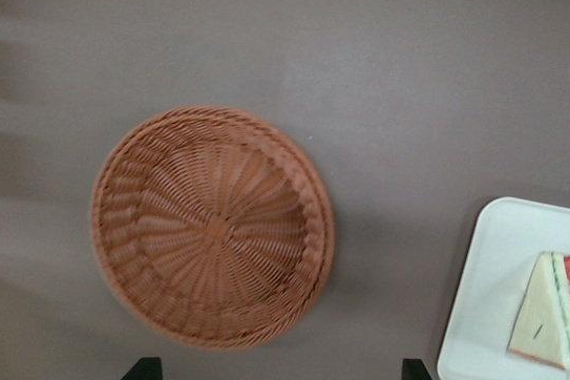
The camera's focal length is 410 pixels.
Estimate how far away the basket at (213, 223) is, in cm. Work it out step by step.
True size ≈ 29.1 cm
Edges: (91, 228), (333, 228)
Size in pixels = 333 - 91 = 242 px
Distance from the camera = focal length * true size / size in pixels = 410 * 29.1 / 242 = 49.3 cm
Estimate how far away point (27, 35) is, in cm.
49.8
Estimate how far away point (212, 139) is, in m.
0.491
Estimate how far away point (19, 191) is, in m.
0.542
